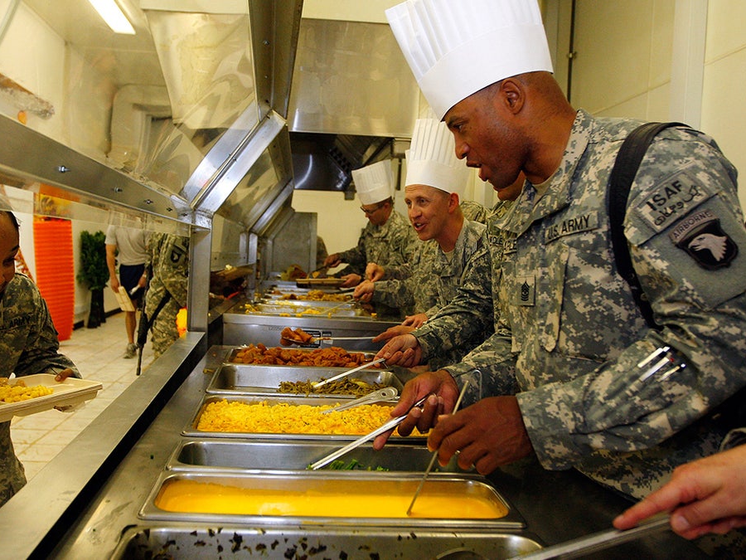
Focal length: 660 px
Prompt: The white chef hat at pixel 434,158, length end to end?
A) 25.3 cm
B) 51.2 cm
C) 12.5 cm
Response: A

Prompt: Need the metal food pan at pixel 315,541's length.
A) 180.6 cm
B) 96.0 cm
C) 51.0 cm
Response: C

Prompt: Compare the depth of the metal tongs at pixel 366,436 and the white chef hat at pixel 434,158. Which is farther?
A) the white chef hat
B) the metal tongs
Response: A

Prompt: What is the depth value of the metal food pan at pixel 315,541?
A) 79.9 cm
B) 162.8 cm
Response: A

